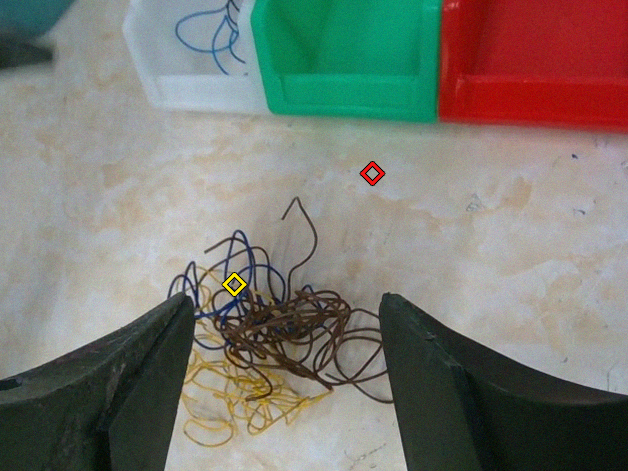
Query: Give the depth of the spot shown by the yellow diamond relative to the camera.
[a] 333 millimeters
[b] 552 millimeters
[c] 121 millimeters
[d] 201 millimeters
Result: a
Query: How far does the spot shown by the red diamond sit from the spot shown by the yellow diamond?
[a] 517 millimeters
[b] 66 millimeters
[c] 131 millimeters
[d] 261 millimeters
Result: c
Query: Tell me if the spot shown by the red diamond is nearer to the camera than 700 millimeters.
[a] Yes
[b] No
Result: a
